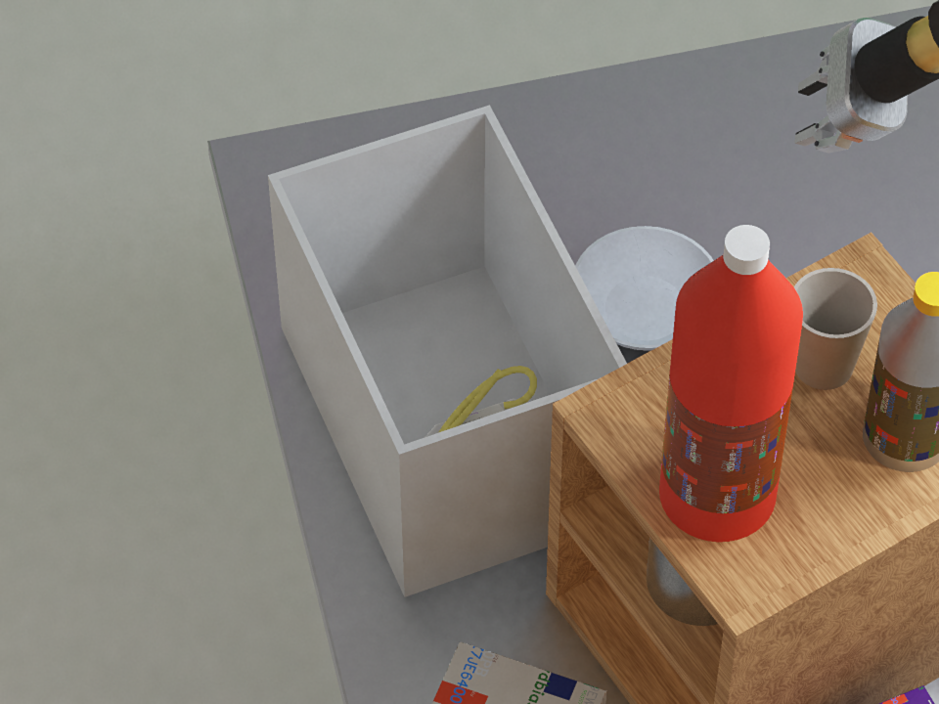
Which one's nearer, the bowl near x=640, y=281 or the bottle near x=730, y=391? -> bottle
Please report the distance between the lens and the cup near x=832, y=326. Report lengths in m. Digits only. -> 2.39
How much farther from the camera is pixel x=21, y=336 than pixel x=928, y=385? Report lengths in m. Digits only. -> 1.30
